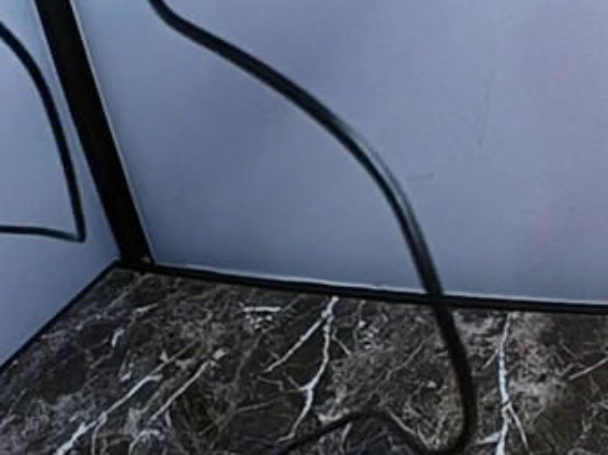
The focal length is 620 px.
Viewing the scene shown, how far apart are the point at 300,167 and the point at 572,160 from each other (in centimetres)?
28.0

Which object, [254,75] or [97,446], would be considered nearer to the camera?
[97,446]

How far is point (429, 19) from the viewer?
518mm

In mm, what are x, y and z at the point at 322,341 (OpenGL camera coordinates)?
(18, -106, -573)

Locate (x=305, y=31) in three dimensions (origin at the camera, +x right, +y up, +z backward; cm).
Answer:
(0.4, 18.5, -57.1)

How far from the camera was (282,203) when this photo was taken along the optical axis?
2.282 feet

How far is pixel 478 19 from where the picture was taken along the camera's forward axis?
50.1 centimetres

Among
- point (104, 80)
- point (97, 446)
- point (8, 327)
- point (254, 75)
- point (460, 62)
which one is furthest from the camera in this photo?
point (104, 80)

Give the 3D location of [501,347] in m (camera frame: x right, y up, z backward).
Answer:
(0.171, -0.104, -0.516)

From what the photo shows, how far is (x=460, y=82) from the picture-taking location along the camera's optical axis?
540 millimetres

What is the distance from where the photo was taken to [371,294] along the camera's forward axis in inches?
25.59

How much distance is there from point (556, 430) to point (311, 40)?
40.3 cm

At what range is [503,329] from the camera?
21.05 inches

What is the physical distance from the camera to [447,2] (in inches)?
19.85

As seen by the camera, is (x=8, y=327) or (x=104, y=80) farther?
(x=104, y=80)

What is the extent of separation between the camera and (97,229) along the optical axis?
2.522 ft

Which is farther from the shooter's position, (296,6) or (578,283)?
(578,283)

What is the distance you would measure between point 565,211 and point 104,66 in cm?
53.2

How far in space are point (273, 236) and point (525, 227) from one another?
0.948ft

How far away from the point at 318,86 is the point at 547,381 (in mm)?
344

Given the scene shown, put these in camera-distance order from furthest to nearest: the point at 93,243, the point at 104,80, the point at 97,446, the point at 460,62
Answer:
1. the point at 93,243
2. the point at 104,80
3. the point at 460,62
4. the point at 97,446

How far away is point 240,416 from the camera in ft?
1.656

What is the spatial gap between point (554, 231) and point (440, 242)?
0.120 metres
